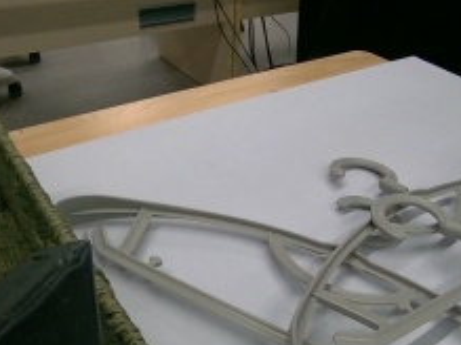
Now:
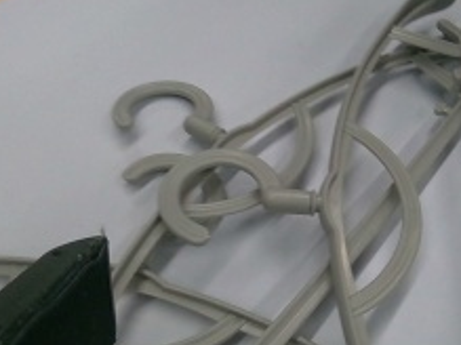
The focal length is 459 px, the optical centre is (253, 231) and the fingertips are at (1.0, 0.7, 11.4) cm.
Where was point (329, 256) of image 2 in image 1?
out of view
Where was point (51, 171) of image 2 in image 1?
[286, 192]
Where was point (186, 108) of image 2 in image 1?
[376, 178]
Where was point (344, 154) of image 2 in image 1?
out of view
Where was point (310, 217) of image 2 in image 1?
out of view
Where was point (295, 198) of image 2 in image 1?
out of view
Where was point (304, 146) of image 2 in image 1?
out of view
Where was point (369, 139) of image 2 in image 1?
out of view
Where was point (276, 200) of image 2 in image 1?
[451, 227]
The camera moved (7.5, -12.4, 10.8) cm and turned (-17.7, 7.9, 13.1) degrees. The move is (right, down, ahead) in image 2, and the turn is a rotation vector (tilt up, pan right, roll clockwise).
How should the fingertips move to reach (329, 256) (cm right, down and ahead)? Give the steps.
In image 1: out of view, so can't triangulate
Depth by eye: about 23.7 cm
Right of the camera = (x - centre x) * depth / focal length = (329 - 253) * 23.7 / 459 = 3.9 cm
Down from the camera = (y - centre y) * depth / focal length = (256 - 231) * 23.7 / 459 = 1.3 cm
From the fingertips = (right, down, depth) - fingertips = (3.9, 1.3, 23.7) - (1.0, 0.7, 11.4) = (2.9, 0.6, 12.3) cm
Between the fingers? no
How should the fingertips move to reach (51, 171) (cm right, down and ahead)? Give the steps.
In image 1: (286, 192)
Lens distortion: small
With the camera's turn undone = (286, 192) rotated by (17.7, -7.9, -13.1) degrees = (195, 42)
Parallax in x = 195 - 51 = 144 px
Pixels from centre = 195 - 253 = -58 px
Depth = (focal length * move right - pixels from centre * move ahead) / parallax = (459 * 7.5 - (-58) * 10.8) / 144 = (3442.5 - (-626.4)) / 144 = 4068.9 / 144 = 28.3 cm
Right of the camera = (x - centre x) * depth / focal length = (51 - 253) * 28.3 / 459 = -12.5 cm
Down from the camera = (y - centre y) * depth / focal length = (171 - 231) * 28.3 / 459 = -3.7 cm
From the fingertips = (right, down, depth) - fingertips = (-12.5, -3.7, 28.3) - (1.0, 0.7, 11.4) = (-13.5, -4.4, 16.9) cm
Between the fingers? no
